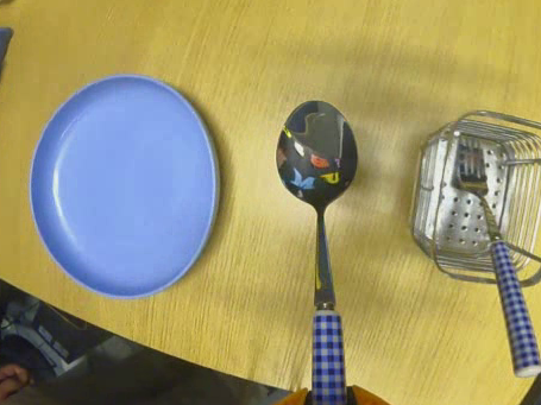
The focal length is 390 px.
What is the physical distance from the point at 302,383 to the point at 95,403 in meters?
0.262

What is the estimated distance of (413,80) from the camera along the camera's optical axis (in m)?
0.278

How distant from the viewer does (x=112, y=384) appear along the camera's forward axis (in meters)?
0.425

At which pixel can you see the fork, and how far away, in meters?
(498, 254), 0.188 meters

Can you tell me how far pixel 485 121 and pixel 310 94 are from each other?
0.139 metres

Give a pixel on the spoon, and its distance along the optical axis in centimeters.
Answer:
[319,160], 16.9 centimeters

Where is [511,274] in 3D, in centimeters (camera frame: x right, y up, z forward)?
(12.5, -4.1, 17.2)

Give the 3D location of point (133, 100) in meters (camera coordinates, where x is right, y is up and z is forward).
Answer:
(-0.122, 0.104, 0.320)

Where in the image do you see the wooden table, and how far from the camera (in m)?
[301, 25], 0.298 m

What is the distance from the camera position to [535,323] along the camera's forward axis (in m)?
0.258

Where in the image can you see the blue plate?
[125,185]

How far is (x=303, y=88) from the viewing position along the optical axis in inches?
11.76

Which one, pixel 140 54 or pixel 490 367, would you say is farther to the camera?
pixel 140 54

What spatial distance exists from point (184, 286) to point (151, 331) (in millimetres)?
69

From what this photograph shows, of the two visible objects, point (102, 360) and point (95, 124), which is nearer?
point (95, 124)

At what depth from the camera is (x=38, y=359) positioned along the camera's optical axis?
94.6cm

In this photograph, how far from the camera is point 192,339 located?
0.328m

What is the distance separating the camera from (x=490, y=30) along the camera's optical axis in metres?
0.260

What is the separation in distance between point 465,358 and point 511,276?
5.98 inches

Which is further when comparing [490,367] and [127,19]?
[127,19]

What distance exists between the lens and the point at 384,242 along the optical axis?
28.6 cm

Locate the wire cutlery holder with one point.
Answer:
(499, 196)
